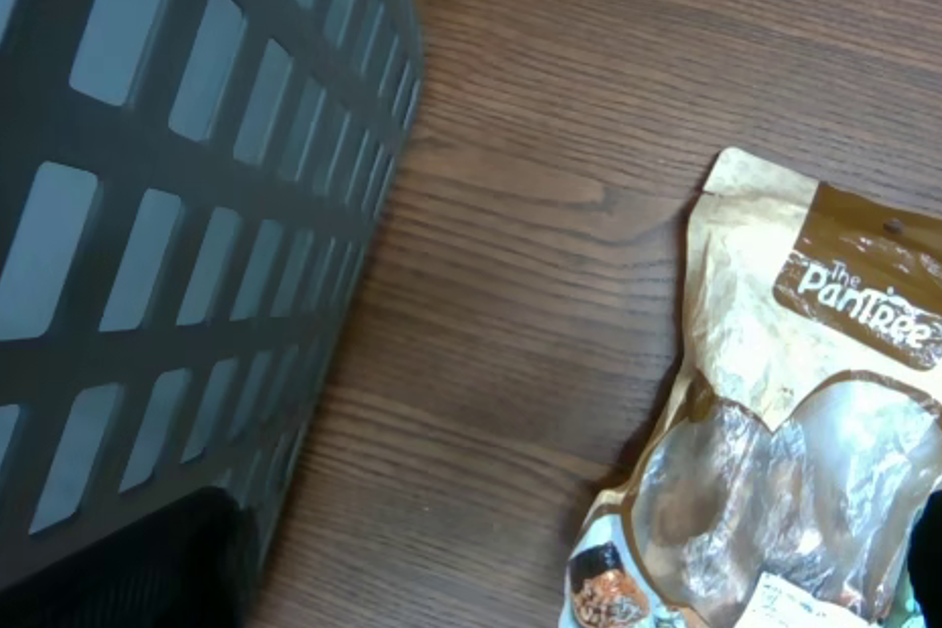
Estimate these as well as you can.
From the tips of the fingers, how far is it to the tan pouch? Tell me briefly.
The gap is 8.9 inches.

